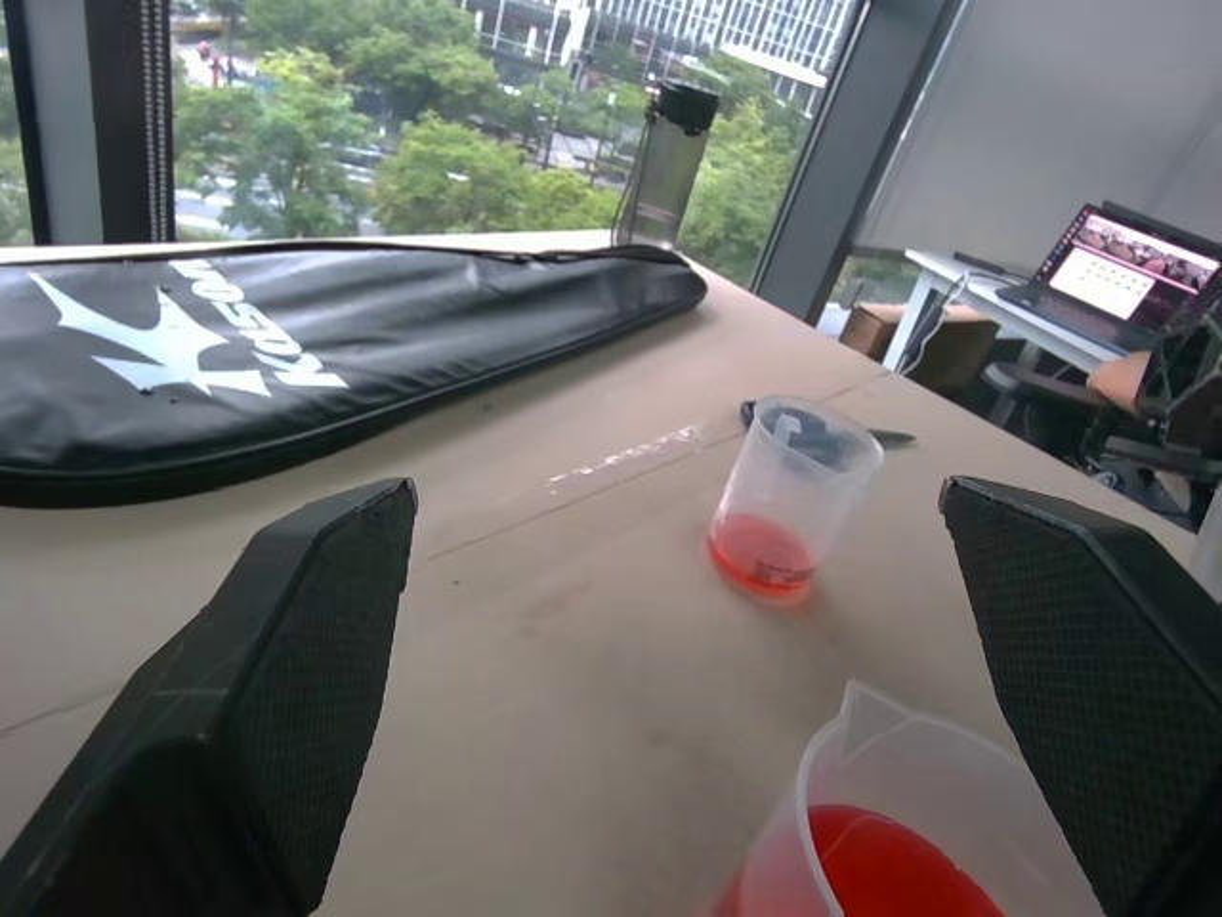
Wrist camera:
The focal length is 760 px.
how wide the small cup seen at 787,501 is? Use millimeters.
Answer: Approximately 62mm.
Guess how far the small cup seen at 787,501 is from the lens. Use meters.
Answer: Looks like 0.388m.
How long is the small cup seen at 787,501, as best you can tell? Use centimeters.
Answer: Looks like 10.7cm.
